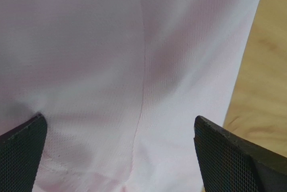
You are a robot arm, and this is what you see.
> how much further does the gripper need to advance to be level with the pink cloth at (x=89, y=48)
around 0.018 meters
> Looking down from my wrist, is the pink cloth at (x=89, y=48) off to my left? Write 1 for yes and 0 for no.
1
